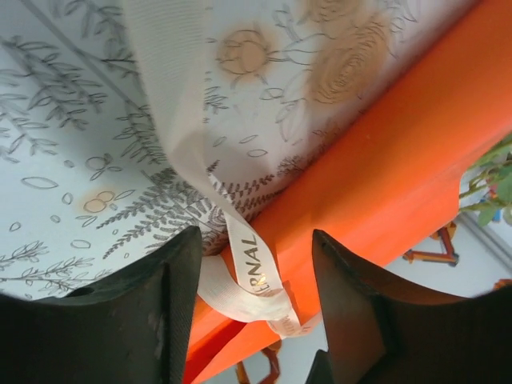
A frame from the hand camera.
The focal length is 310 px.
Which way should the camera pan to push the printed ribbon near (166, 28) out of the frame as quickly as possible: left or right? Right
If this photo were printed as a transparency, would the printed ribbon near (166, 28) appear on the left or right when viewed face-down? Right
